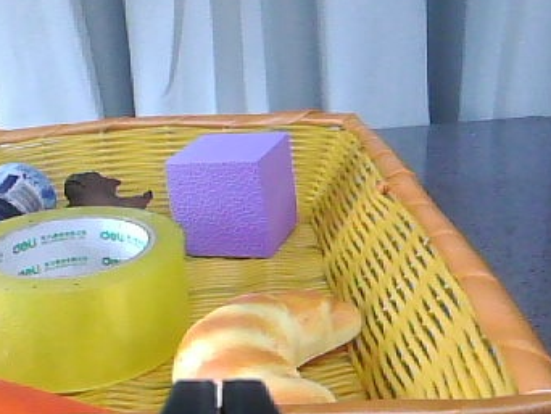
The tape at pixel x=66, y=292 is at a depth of 12.8 inches.
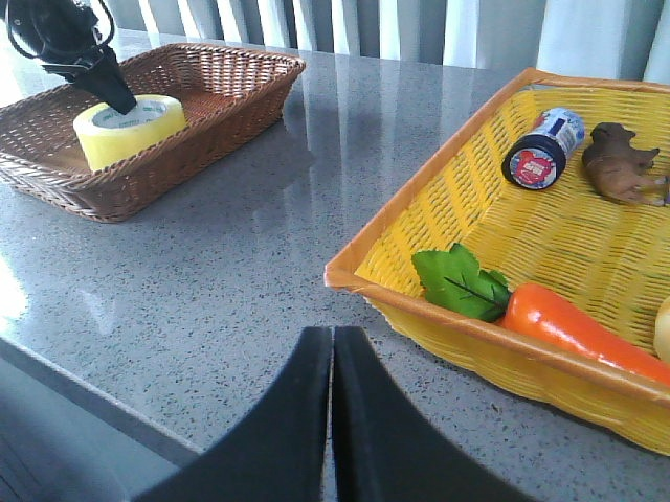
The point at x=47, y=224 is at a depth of 20.0 inches.
